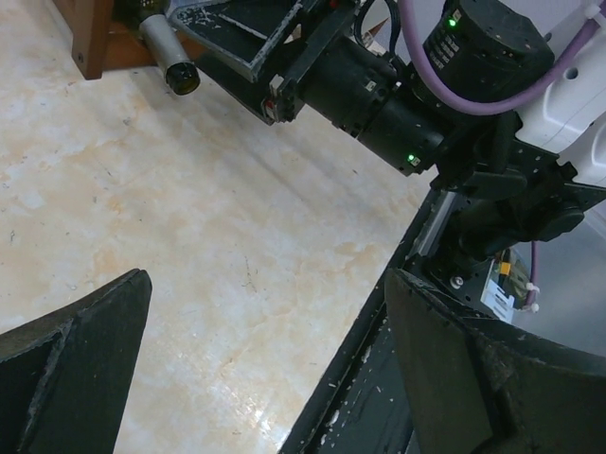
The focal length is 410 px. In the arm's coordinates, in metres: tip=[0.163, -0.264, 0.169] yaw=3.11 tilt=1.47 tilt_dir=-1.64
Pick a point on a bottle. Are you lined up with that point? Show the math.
Bottle: at (177, 61)
Where the gripper would land, going straight down: (173, 379)
Offset right in the picture ~ -0.041 m
Offset up in the picture ~ 0.251 m
Picture right, in the arm's axes = (cos(yaw), sin(yaw)) = (cos(3.11), sin(3.11)) = (-1.000, 0.032)
Picture up, in the arm's axes = (-sin(yaw), cos(yaw)) = (-0.032, -1.000)
Move = offset right * picture right + offset up * picture up = -0.041 * (-1.000, 0.032) + 0.251 * (-0.032, -1.000) = (0.033, -0.252) m
New position = tip + move = (0.163, -0.264) + (0.033, -0.252) = (0.196, -0.516) m
Length of the move = sqrt(0.033**2 + (-0.252)**2) = 0.254 m
Lined up (within 0.02 m)? 0.254 >= 0.02, so no
